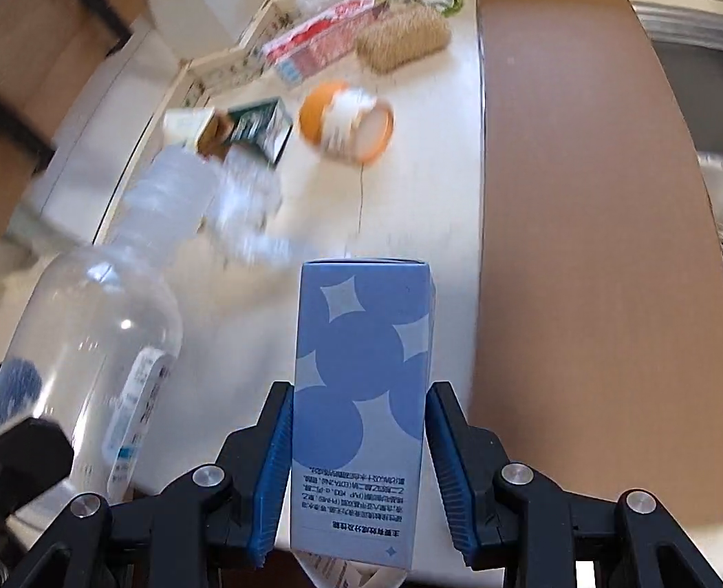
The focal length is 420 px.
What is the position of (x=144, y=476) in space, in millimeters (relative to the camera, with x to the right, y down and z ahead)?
(-170, 144, 285)

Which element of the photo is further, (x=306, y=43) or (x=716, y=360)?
(x=306, y=43)

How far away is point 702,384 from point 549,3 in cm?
37.9

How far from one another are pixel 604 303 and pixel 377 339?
6.91 inches

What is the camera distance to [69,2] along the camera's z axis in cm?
23.8

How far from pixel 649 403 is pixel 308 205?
27.4cm

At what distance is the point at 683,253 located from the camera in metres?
0.209

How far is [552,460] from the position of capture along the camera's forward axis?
197 mm

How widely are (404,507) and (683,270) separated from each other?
224 millimetres

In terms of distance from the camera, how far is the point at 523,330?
0.756 ft

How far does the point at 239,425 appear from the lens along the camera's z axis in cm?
27.4

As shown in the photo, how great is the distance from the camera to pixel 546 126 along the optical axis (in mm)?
279

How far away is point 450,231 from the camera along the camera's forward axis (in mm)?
277

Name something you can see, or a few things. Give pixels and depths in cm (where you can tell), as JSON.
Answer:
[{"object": "bottle", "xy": [101, 344]}, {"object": "blue-and-white carton", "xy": [362, 406], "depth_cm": 10.6}, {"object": "brown board", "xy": [583, 179], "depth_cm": 25.3}]

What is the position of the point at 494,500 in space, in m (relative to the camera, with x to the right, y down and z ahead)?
(0.026, 0.040, 0.075)

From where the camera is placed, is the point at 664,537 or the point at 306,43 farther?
the point at 306,43

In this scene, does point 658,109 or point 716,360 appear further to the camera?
point 658,109

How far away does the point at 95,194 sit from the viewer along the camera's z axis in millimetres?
357
